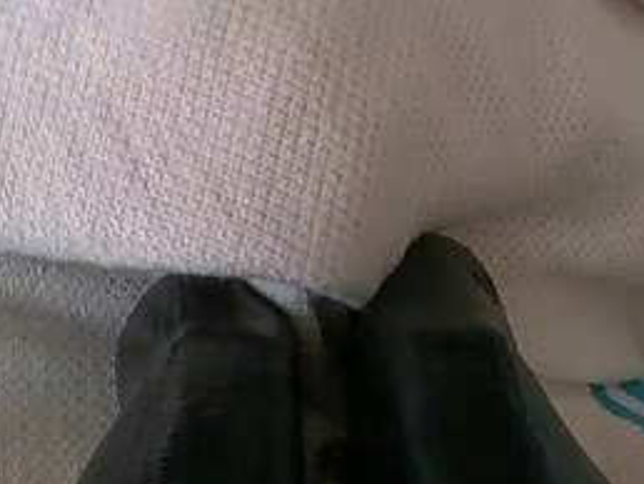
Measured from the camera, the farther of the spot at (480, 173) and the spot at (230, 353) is the spot at (480, 173).
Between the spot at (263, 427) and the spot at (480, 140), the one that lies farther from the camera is the spot at (480, 140).
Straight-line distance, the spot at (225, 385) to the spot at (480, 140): four centimetres.
